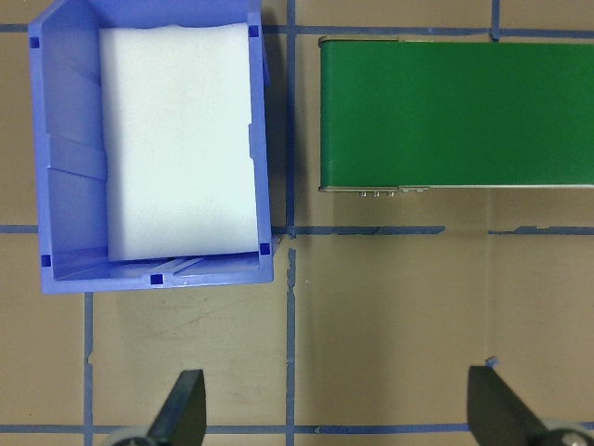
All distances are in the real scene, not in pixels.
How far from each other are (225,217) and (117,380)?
0.24 metres

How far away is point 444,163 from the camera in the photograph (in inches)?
16.94

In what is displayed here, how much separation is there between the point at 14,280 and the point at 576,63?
662mm

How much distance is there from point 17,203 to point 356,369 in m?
0.45

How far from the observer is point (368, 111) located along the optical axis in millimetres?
430

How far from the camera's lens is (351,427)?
0.51 meters

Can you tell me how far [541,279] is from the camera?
50.7 cm

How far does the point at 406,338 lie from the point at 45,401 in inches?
17.15

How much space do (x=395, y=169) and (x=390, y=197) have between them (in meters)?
0.08

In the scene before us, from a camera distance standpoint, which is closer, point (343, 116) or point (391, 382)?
point (343, 116)

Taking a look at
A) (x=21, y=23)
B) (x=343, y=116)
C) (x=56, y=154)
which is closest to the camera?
(x=56, y=154)

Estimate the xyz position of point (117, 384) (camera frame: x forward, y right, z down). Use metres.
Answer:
(0.508, -0.217, 0.190)

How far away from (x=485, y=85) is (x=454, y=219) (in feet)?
0.50

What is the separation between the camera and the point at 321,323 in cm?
50.8

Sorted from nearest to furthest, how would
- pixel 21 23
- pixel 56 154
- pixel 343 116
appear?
pixel 56 154 → pixel 343 116 → pixel 21 23

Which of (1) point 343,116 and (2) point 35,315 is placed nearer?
(1) point 343,116

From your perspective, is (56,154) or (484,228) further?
(484,228)

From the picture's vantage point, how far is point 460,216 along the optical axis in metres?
0.51

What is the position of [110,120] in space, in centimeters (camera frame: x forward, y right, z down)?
(46.5, -20.6, -11.2)

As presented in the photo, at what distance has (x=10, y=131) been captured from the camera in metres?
0.50

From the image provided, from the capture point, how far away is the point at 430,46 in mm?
430

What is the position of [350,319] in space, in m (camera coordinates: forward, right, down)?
(0.508, 0.059, 0.113)

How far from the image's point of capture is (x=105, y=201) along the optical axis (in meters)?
0.46
